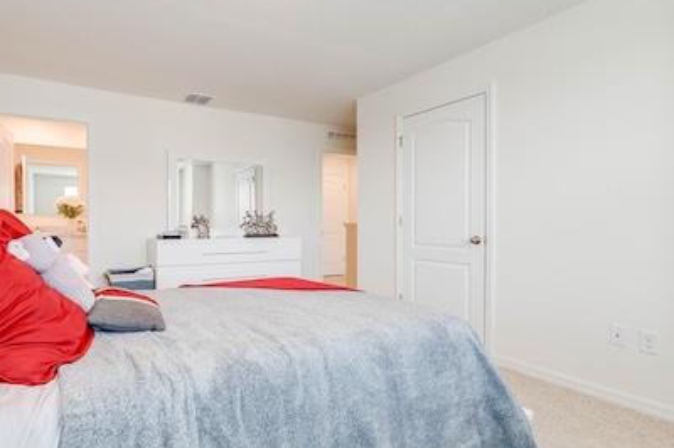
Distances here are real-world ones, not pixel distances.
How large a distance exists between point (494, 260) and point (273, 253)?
2.33 meters

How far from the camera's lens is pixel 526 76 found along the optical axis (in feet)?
9.65

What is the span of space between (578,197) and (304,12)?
2.00m

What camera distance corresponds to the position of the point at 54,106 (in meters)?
3.89

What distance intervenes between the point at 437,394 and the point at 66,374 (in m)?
1.15

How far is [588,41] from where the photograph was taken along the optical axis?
2.62m

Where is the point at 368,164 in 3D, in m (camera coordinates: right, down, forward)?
(0.31, -0.59, 4.35)

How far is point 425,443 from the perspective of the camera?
149 cm

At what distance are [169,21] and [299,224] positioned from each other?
9.32 feet

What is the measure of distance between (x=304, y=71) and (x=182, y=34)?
1.04 metres

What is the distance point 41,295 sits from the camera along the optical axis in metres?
1.27

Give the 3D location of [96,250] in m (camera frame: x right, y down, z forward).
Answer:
(-2.26, 0.25, 4.13)

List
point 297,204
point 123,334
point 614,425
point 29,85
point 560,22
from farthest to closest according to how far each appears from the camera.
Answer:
1. point 297,204
2. point 29,85
3. point 560,22
4. point 614,425
5. point 123,334

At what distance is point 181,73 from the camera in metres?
3.67

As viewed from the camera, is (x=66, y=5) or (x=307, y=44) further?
(x=307, y=44)

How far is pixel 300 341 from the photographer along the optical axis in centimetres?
140

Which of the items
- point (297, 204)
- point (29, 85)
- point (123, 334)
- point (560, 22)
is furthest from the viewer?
point (297, 204)

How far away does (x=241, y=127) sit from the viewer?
4880 millimetres

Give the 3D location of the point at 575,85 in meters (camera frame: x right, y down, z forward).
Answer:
(1.44, -0.84, 2.68)

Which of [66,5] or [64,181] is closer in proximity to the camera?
[66,5]

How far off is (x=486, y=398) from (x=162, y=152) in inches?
153

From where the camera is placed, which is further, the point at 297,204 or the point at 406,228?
the point at 297,204

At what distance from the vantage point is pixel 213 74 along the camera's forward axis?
3.72m
